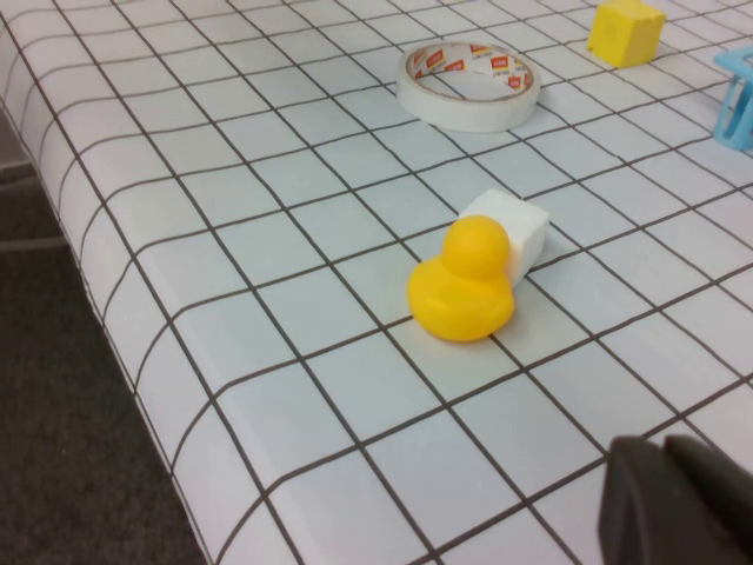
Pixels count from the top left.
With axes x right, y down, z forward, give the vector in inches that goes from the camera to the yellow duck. (1.5, 0.2, 11.4)
